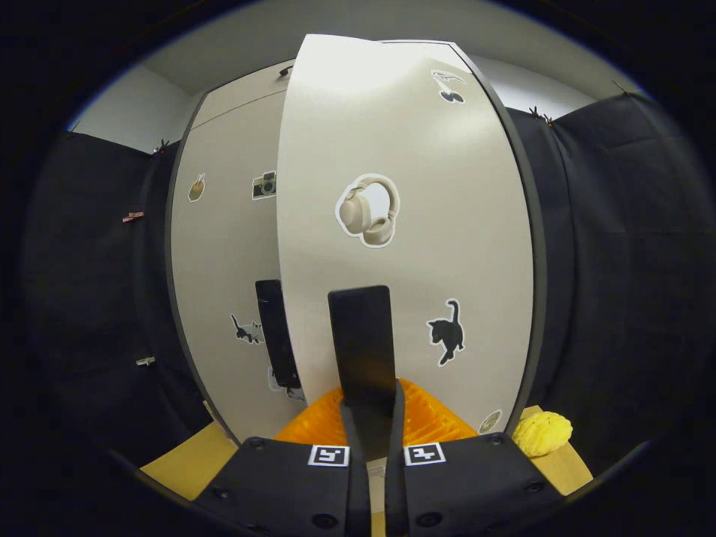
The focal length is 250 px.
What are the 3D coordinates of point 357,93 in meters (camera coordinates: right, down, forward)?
(-0.003, -0.158, 0.142)

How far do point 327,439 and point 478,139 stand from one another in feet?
0.787

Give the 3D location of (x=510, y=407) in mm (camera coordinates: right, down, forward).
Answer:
(138, 145, 150)

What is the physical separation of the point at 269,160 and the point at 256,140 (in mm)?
34

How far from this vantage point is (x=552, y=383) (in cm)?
56.3

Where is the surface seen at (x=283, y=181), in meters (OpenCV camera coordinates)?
(-0.046, -0.060, 0.133)

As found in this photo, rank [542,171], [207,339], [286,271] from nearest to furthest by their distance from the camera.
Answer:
[286,271] < [207,339] < [542,171]

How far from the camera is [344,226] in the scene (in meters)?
0.140

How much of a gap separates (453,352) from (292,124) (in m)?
0.214

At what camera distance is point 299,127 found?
0.136m

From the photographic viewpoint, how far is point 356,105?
0.142 m

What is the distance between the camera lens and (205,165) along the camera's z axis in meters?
0.174

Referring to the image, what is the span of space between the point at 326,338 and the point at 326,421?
5.4 centimetres

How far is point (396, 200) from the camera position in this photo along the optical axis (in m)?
0.146

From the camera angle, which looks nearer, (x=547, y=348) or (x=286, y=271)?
(x=286, y=271)

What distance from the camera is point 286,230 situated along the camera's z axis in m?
0.133

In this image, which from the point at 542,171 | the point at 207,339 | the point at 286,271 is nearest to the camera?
the point at 286,271

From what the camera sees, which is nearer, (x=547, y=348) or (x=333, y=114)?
(x=333, y=114)

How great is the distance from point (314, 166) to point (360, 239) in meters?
0.061

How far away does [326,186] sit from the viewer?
13.8 centimetres

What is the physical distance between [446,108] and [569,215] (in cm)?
80.5

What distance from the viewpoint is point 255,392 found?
6.70 inches
